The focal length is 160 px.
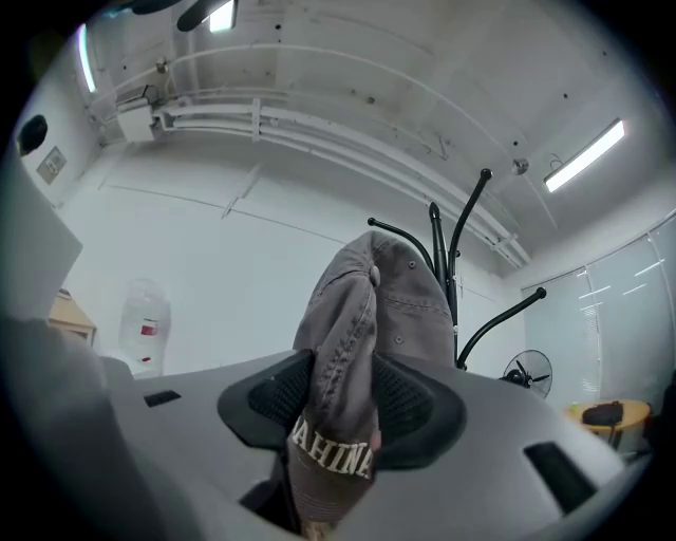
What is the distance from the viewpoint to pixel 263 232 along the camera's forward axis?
3.901ft

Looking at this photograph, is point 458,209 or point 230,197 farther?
point 458,209

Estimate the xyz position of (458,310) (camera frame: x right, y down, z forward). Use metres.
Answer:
(1.350, 0.443, 1.559)

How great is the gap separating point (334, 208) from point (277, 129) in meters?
0.90

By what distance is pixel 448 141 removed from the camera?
1.59m

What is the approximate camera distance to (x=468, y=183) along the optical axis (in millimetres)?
1570

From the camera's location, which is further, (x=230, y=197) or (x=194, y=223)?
(x=230, y=197)

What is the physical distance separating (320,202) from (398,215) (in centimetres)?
92.0

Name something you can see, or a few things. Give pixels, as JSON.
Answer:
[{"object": "cap", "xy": [370, 308]}]

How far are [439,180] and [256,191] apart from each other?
1703 mm

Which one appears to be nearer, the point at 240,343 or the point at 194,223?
the point at 240,343

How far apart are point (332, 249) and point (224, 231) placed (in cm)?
89.6

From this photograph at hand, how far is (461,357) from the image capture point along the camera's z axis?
215mm

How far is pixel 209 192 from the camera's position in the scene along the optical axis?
3.799 feet

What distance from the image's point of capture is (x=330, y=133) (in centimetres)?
105.7

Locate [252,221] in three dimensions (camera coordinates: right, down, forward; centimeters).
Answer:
(-72.6, -41.4, 119.6)

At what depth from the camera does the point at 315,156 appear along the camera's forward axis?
5.569ft

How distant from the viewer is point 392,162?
1.20 metres
